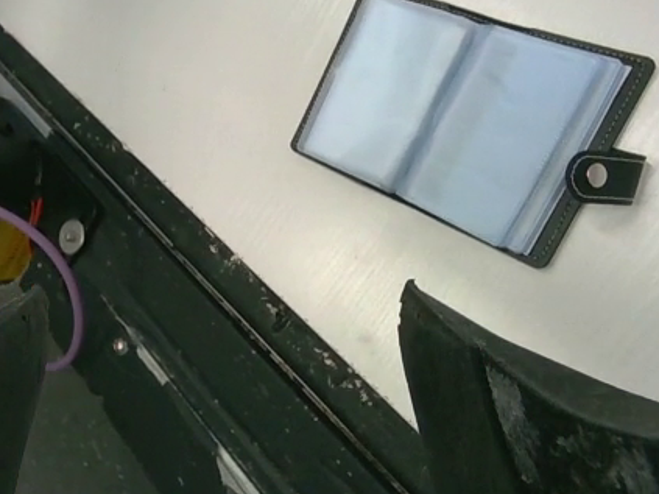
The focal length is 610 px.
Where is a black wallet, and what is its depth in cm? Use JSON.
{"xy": [483, 120], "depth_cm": 29.7}
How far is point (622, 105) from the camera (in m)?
0.268
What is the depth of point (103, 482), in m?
0.439
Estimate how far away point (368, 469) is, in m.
0.325
